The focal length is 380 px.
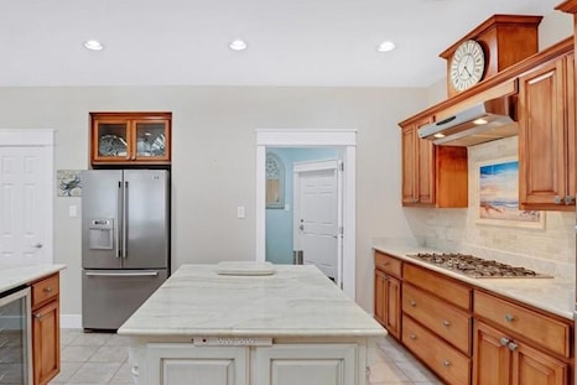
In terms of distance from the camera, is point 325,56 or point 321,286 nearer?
point 321,286

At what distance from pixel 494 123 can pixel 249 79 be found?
2.30 m

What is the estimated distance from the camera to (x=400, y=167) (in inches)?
169

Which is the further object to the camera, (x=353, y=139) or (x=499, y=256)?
(x=353, y=139)

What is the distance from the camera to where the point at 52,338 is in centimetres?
244

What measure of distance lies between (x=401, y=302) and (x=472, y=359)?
40.8 inches

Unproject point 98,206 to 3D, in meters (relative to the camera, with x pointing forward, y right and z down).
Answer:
(3.62, -1.90, 0.14)

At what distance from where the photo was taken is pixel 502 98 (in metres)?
2.51

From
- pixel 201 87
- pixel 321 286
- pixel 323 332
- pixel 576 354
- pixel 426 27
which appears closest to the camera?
pixel 323 332

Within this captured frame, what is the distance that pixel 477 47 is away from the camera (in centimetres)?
298

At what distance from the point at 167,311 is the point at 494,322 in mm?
1805

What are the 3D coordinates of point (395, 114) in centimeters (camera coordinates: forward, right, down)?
(433, 114, -84)

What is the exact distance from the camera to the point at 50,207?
3.83 meters

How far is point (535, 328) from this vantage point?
77.0 inches

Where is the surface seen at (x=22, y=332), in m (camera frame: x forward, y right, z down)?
(2.09, -1.59, 0.84)

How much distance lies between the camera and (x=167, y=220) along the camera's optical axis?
3.78 m

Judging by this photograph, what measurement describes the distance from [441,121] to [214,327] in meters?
2.31

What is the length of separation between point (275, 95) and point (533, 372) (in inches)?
126

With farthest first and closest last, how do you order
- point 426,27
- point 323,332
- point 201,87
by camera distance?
point 201,87, point 426,27, point 323,332

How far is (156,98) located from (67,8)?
1.56 metres

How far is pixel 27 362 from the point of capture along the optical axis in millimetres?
2117

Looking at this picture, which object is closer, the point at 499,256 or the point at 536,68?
the point at 536,68

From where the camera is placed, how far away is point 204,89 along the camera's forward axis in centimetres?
408
